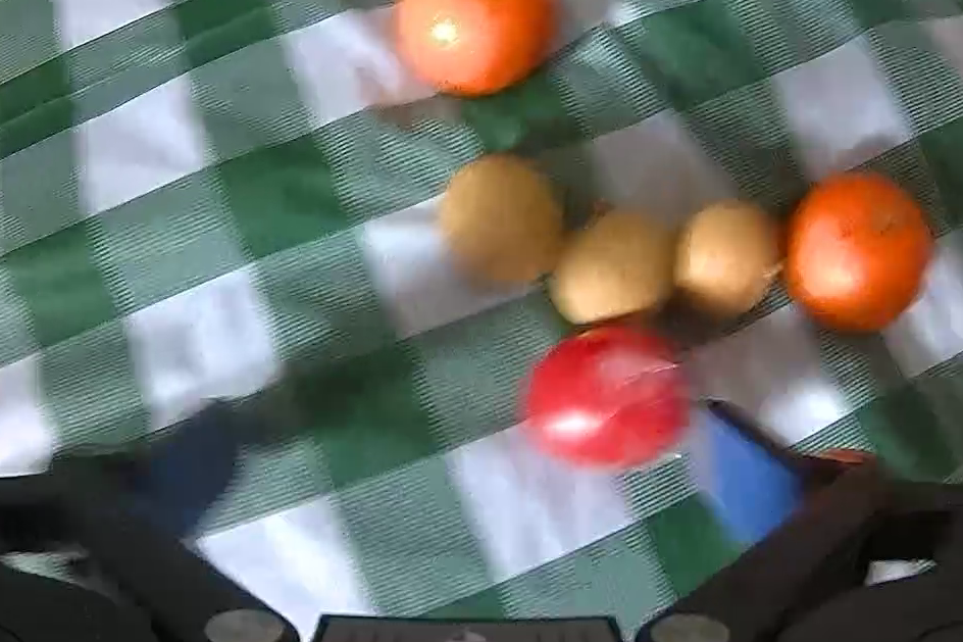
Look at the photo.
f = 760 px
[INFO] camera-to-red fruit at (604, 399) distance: 15 centimetres
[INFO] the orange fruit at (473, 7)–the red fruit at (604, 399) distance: 9 centimetres
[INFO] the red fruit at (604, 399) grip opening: 3 centimetres
